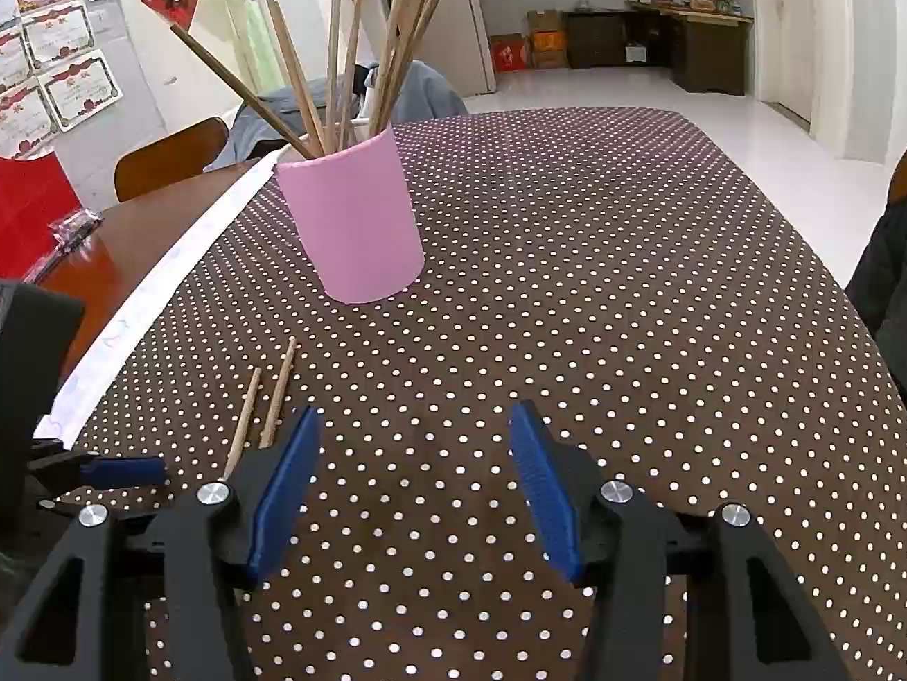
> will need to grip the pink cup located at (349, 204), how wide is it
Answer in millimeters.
Maybe 76 millimeters.
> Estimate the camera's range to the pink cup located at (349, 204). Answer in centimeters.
Close to 24.5 centimeters.
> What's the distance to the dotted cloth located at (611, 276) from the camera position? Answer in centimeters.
It's roughly 26.4 centimeters from the lens.
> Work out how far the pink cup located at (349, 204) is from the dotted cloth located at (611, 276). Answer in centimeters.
Close to 17.4 centimeters.
